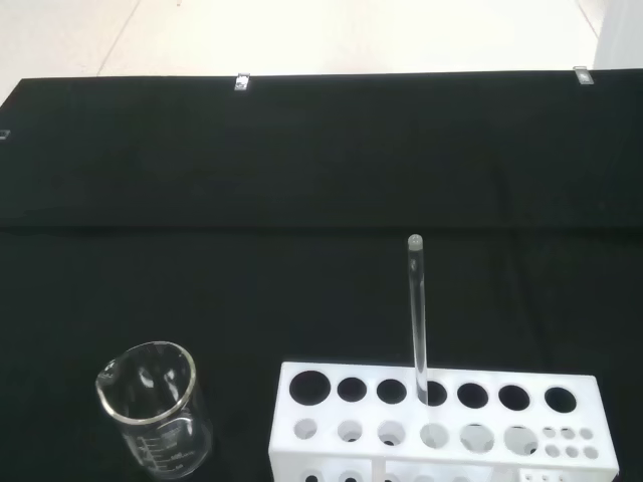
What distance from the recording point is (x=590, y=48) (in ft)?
7.548

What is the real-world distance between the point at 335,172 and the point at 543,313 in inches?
11.88

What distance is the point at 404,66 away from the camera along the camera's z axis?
2267 millimetres

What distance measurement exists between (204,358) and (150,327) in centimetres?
6.9

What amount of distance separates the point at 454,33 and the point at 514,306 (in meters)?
2.046

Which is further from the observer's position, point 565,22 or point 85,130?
point 565,22

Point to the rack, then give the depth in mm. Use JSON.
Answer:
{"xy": [442, 421], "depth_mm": 422}

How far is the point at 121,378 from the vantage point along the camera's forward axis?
1.517 ft

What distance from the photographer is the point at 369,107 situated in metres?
0.861

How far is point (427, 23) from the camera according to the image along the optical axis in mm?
2489

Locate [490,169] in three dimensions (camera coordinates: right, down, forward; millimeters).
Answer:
(203, -89, 754)

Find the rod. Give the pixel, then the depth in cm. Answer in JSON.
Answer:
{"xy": [417, 313], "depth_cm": 36.5}

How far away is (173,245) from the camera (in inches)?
26.69

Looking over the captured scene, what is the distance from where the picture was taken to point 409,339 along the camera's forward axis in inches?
22.72

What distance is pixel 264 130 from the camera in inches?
32.67

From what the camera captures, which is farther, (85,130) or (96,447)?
(85,130)

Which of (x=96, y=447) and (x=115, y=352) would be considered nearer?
(x=96, y=447)

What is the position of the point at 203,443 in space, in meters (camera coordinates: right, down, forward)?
(-0.096, 0.160, 0.489)

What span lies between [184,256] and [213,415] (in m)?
0.198
